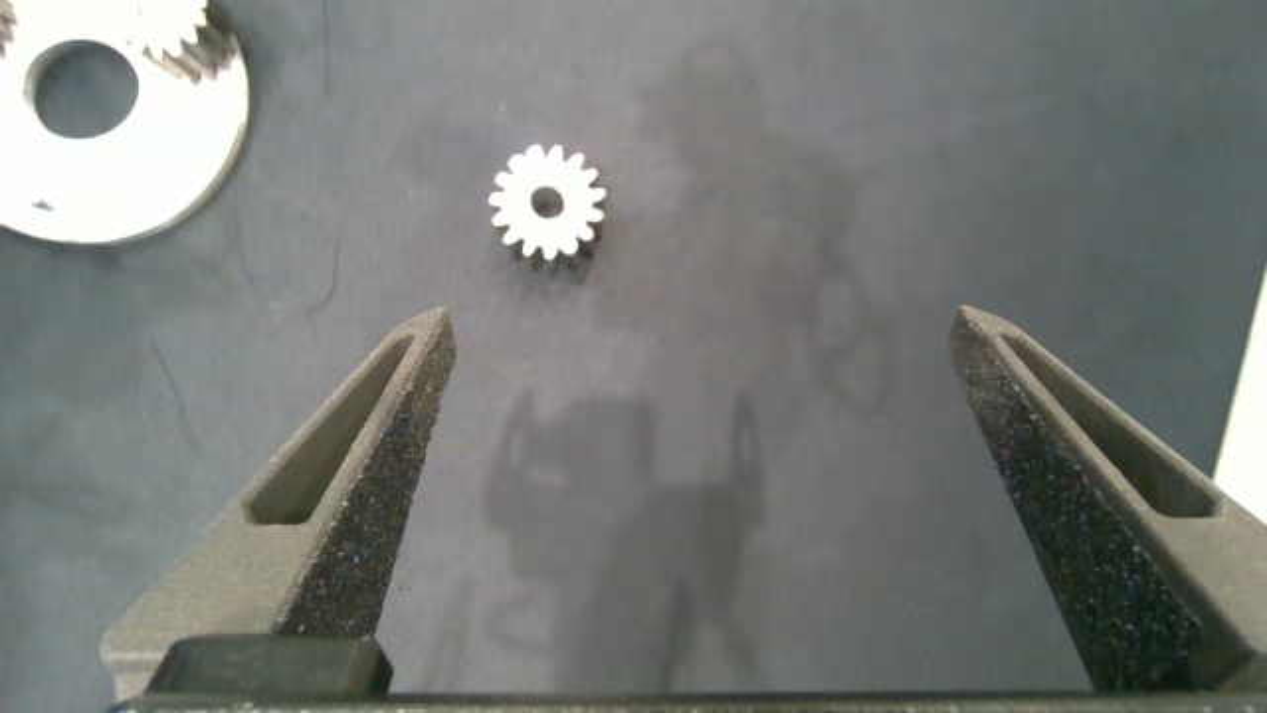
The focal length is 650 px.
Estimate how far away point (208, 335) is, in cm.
29.7
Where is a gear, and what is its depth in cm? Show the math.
Location: (547, 199)
Edges: (489, 202), (596, 202)
Size in pixels = 596 - 489 = 107 px
Actual size ≈ 4.7 cm
Depth = focal length · actual size / size in pixels = 650 · 4.7 / 107 = 28.6 cm
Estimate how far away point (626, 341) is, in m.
0.311
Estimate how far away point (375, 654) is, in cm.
6.6
